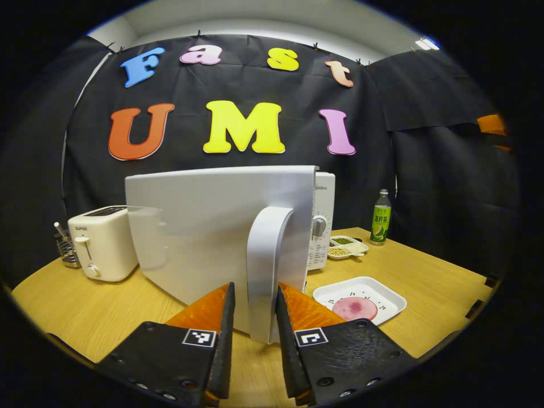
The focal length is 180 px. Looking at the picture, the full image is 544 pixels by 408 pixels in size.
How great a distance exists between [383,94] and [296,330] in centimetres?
141.8

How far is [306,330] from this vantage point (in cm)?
6.6

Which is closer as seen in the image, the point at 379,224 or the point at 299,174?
the point at 299,174

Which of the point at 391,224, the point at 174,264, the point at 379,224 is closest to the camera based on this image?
the point at 174,264

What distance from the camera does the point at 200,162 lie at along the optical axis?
660 mm

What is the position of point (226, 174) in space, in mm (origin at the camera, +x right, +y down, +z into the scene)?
(-35, -26, 138)

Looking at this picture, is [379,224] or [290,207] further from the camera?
[379,224]

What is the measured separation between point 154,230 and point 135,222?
0.227 ft

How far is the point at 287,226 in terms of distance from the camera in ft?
0.419

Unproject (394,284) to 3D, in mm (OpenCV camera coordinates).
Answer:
(267, 192, 284)

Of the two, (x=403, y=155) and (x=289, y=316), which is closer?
(x=289, y=316)

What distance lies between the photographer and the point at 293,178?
4.81 inches

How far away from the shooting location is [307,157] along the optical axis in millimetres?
784

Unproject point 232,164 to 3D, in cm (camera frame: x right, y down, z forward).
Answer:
(-15.7, -18.1, 70.2)

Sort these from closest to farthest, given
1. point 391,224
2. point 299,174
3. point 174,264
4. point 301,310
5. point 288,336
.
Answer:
point 288,336
point 301,310
point 299,174
point 174,264
point 391,224

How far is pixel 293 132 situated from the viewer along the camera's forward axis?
763 millimetres

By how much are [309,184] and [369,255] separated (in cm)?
45.7

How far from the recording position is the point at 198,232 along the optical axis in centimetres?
15.9

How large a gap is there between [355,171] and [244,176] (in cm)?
87.6

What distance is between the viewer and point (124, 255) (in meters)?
0.272

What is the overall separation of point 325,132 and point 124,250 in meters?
0.929

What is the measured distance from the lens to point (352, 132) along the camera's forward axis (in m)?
0.841

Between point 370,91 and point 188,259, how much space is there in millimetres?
1403
